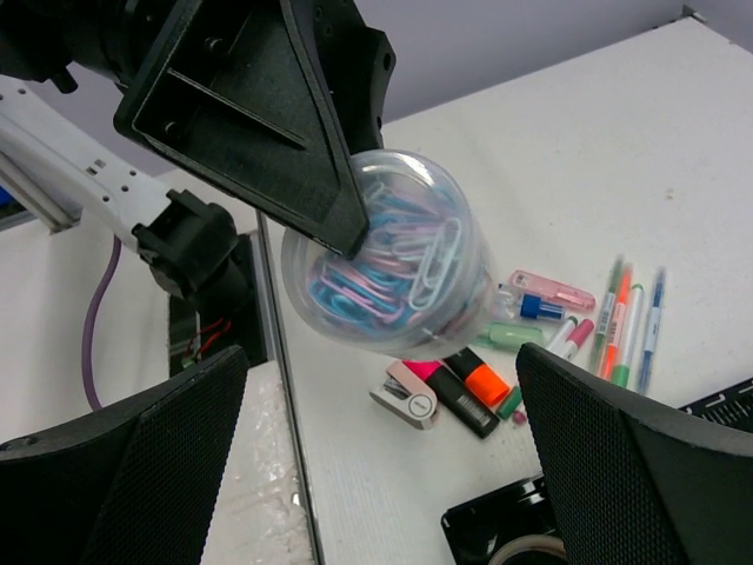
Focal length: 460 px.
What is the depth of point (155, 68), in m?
0.139
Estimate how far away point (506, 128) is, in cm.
63.3
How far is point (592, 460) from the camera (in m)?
0.099
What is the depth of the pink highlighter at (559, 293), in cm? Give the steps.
Physical size ≈ 8.5 cm
Opposite edges: (511, 277), (595, 305)
Size in pixels = √((595 − 511)² + (305 − 277)²) = 89 px
Distance = focal length × physical size / size in pixels = 460 × 8.5 / 89 = 43.9 cm
